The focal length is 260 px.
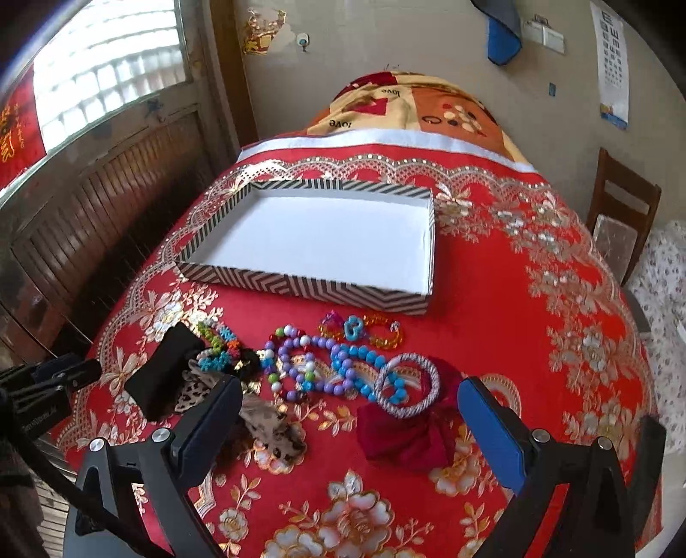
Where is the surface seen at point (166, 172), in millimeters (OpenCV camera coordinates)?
(-454, -336, 499)

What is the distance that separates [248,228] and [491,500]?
461 mm

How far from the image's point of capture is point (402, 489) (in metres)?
0.166

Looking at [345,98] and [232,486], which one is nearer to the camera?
[232,486]

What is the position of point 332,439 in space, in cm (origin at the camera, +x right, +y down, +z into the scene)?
(-1.0, 11.0, 19.7)

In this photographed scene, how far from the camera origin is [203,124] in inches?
22.15

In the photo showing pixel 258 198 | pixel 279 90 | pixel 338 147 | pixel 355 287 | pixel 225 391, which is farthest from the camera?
pixel 279 90

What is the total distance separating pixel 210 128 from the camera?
598 mm

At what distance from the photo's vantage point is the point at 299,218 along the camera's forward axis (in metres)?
0.393

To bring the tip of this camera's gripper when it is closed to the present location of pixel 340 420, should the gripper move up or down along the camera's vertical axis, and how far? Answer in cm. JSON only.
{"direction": "down", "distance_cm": 6.0}

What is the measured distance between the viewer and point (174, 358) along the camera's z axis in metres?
0.222

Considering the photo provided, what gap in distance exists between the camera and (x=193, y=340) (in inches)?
9.41

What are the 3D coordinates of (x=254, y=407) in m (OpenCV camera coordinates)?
(-0.073, 0.083, 0.194)

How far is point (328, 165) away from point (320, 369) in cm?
40.3

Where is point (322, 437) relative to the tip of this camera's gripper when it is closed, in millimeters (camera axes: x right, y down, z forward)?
(-20, 73, 69)

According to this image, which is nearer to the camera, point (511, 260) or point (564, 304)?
point (564, 304)

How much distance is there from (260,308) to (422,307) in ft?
0.571

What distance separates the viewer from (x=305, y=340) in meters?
0.240

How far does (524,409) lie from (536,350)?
7.2 cm

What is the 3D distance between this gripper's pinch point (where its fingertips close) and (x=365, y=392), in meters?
0.094

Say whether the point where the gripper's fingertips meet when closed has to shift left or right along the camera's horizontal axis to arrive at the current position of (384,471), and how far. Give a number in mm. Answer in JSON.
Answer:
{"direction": "right", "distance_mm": 29}

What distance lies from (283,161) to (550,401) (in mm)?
600

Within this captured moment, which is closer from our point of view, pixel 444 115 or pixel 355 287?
pixel 355 287

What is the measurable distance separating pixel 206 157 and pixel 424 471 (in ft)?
2.878

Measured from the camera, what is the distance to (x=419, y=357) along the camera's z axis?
0.217 m

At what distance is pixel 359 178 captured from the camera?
0.448 meters

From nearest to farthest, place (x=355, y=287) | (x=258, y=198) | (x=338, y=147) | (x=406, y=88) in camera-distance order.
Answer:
(x=355, y=287) < (x=258, y=198) < (x=338, y=147) < (x=406, y=88)
